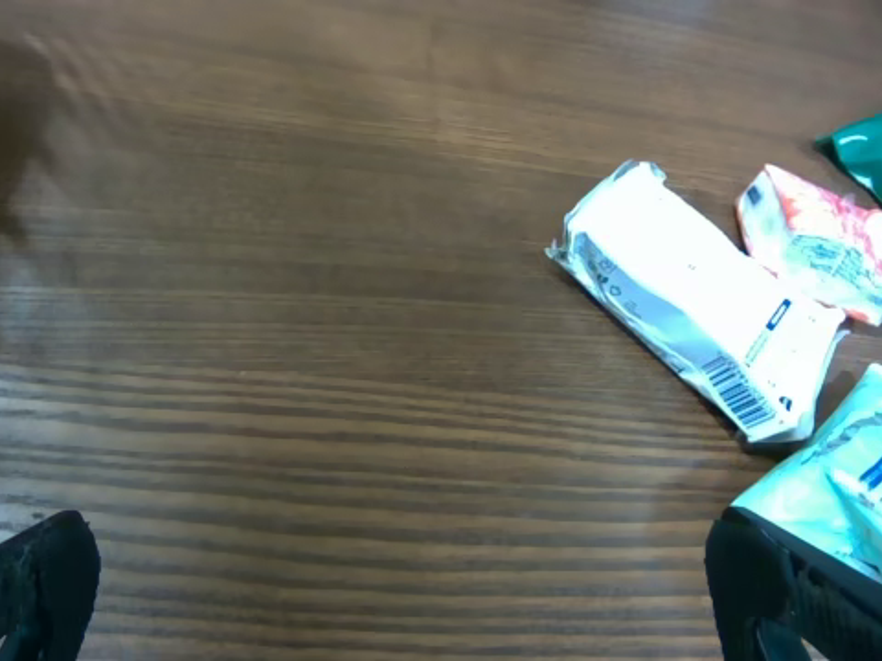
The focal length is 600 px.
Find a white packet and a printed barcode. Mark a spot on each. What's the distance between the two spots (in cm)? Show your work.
White packet: pixel (728, 324), depth ≈ 23.7 cm
Printed barcode: pixel (741, 397), depth ≈ 23.1 cm
Offset across the image ≈ 2.9 cm
Depth offset = 23.7 - 23.1 = 0.6 cm
Total distance = √(offset across the image² + depth offset²) = √(2.9² + 0.6²) = 3.0 cm
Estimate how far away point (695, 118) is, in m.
0.35
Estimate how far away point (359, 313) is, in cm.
23.1
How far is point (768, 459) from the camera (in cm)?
24.1
